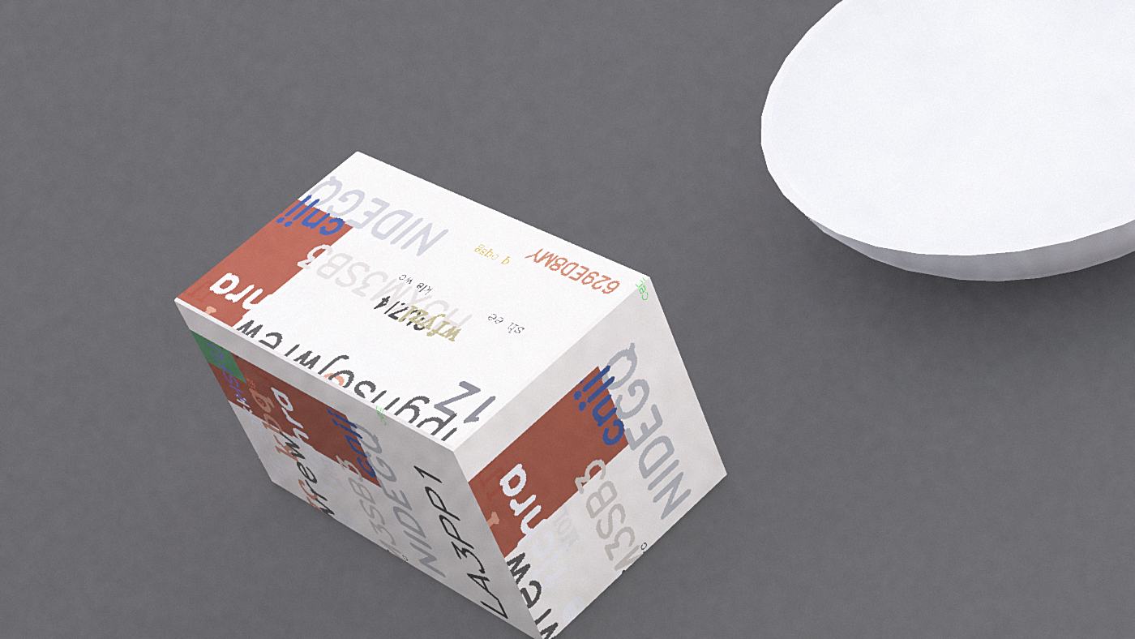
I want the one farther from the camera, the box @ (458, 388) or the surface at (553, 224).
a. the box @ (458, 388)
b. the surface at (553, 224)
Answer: b. the surface at (553, 224)
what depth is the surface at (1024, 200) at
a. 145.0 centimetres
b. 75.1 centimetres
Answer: b. 75.1 centimetres
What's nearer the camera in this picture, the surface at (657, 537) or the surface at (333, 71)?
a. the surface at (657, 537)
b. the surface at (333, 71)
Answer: a. the surface at (657, 537)
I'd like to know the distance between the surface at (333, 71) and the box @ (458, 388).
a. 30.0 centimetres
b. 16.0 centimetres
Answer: a. 30.0 centimetres
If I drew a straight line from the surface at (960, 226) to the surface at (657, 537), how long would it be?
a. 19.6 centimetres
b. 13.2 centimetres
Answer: b. 13.2 centimetres
